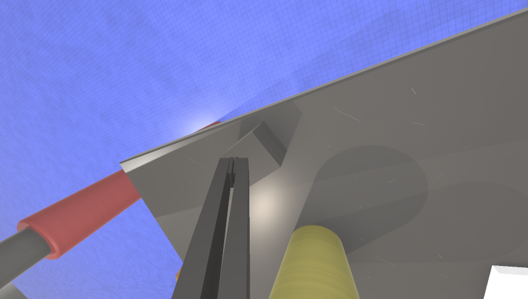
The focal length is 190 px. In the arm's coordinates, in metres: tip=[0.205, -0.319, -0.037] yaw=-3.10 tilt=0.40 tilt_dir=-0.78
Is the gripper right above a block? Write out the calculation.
Block: at (259, 152)
Going straight down, the gripper lands at: (246, 151)
Offset right in the image: about 0.010 m
Offset up in the image: about 0.000 m
Image right, in the arm's axes = (cos(yaw), sin(yaw)) = (cos(-3.10), sin(-3.10)) = (-0.999, -0.042)
Image up, in the arm's axes = (-sin(yaw), cos(yaw)) = (0.042, -0.999)
Move = offset right * image right + offset up * image up = 0.010 * (-0.999, -0.042) + 0.000 * (0.042, -0.999) = (-0.010, 0.000) m
New position = tip + move = (0.205, -0.319) + (-0.010, 0.000) = (0.195, -0.319) m
Distance to move = sqrt((-0.010)^2 + 0.000^2) = 0.010 m
Lined up (within 0.02 m)? 0.010 < 0.02, so yes
